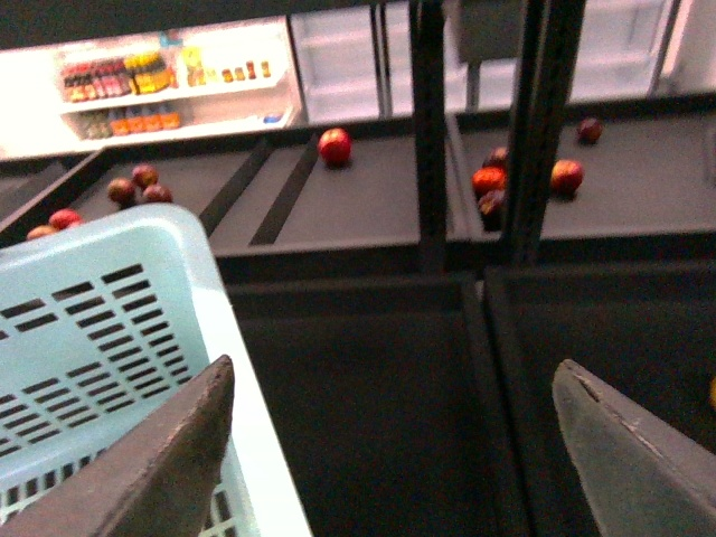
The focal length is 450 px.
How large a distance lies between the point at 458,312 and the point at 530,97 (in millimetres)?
366

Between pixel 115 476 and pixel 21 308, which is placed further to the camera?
pixel 21 308

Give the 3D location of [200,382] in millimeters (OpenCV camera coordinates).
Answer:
(-30, 21, 85)

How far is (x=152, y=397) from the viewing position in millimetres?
369

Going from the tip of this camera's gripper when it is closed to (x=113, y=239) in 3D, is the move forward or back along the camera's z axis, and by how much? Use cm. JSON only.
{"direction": "forward", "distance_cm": 16.5}

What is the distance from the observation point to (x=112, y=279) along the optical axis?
289 mm

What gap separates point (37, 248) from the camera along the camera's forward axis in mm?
258

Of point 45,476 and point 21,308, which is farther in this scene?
point 45,476

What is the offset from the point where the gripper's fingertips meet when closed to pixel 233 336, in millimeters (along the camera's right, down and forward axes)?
(-68, 8, 115)

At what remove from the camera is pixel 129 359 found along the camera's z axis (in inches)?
12.99

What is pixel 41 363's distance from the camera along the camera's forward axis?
0.989 ft

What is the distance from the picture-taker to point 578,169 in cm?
106.0

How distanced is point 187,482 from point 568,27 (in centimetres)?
67.0

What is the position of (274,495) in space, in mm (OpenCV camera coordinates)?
(-32, 85, 171)

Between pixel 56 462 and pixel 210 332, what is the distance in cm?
26.2

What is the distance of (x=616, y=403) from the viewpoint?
3.22 inches

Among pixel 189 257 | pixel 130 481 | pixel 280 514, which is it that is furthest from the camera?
pixel 189 257

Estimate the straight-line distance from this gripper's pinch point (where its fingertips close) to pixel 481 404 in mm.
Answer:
562

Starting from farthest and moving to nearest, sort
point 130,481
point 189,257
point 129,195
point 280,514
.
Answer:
point 129,195 > point 189,257 > point 280,514 > point 130,481

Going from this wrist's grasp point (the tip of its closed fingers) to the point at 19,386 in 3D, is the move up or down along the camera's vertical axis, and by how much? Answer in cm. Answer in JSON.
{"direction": "down", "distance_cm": 5.6}

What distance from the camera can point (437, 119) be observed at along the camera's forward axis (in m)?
0.660

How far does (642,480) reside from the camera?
2.86 inches

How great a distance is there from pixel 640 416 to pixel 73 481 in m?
0.090

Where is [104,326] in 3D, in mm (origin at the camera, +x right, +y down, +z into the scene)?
(-173, 35, 301)

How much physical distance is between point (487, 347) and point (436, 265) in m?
0.187

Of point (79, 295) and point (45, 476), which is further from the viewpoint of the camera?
point (45, 476)

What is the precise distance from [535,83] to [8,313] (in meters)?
0.638
